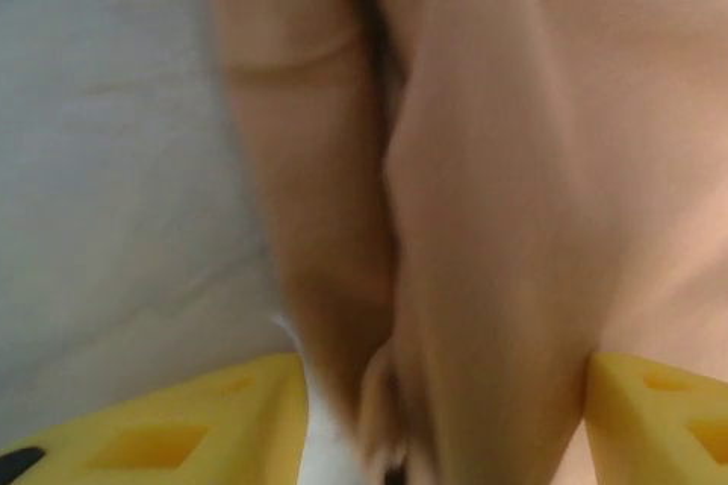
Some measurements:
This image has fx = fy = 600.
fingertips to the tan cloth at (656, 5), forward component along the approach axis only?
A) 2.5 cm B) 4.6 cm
A
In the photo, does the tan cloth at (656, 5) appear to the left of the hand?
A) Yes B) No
B
